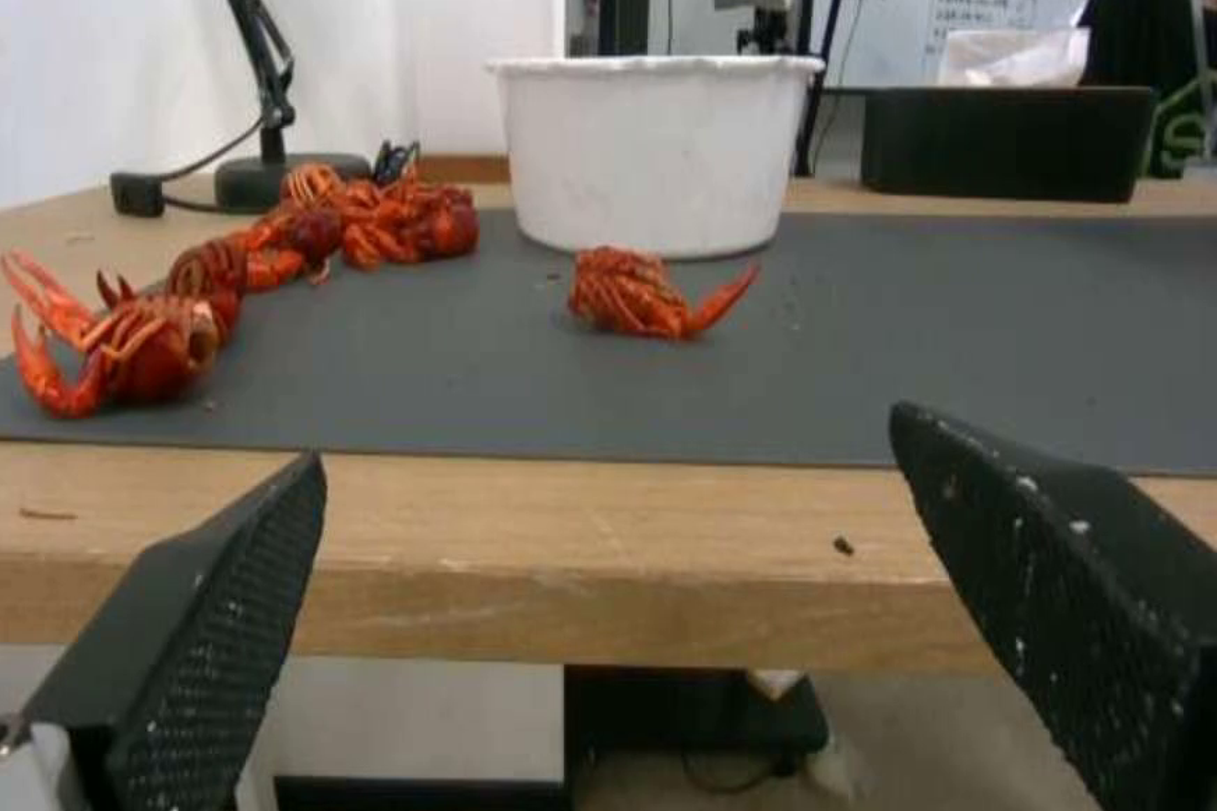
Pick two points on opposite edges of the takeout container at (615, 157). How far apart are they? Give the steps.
Real size ≈ 17.9 cm
Edge pixels: (509, 158), (791, 156)
Size in pixels = √((791 - 509)² + (158 - 156)²) = 282 px
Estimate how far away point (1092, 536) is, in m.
0.08
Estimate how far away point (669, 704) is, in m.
1.14
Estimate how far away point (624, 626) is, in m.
0.17
